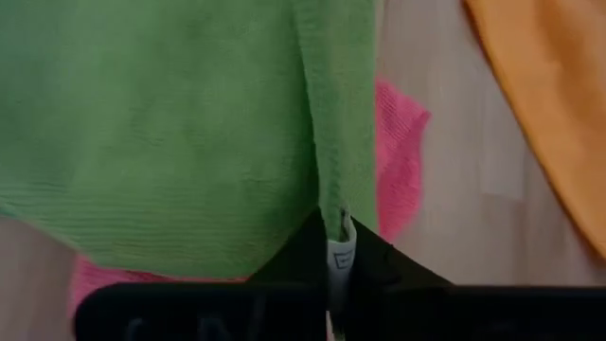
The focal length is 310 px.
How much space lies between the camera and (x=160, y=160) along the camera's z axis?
0.391ft

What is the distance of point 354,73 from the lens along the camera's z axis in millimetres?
132

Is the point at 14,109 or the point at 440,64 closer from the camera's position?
the point at 14,109

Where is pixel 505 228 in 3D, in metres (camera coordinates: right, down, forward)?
(0.139, 0.039, 0.212)

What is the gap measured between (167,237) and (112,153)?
0.125 ft

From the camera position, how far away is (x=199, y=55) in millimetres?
132

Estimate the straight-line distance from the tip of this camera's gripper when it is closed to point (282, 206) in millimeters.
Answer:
24

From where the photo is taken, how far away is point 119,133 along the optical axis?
0.387 feet

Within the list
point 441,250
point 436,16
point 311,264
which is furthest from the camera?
point 436,16

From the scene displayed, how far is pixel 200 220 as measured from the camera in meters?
0.117

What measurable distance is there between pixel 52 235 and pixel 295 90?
0.351 ft

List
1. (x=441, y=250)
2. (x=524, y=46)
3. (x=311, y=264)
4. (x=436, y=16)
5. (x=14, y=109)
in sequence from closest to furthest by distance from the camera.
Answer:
(x=311, y=264) < (x=14, y=109) < (x=441, y=250) < (x=436, y=16) < (x=524, y=46)

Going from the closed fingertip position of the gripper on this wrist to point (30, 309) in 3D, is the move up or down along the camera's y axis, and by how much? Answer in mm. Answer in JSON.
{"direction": "down", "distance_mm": 32}

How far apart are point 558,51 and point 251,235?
0.280 meters

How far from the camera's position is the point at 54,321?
11.7 centimetres

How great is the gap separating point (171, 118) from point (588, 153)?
30.4 centimetres

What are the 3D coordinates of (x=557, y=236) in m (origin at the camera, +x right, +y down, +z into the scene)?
(0.193, 0.048, 0.232)

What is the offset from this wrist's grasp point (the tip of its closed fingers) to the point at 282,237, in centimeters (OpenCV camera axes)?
(-1.9, 0.6, 1.3)

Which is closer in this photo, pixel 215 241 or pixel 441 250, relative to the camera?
pixel 215 241

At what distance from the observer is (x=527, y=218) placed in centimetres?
22.1

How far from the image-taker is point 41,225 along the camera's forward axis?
0.107m

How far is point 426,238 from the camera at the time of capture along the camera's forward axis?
186mm

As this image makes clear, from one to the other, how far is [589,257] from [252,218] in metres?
0.282

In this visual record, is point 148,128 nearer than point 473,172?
Yes

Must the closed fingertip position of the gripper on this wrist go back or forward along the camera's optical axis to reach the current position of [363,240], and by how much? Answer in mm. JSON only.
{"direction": "back", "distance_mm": 31}

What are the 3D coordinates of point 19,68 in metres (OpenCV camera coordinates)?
(-0.107, -0.039, 0.113)

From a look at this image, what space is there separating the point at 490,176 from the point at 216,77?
0.624 feet
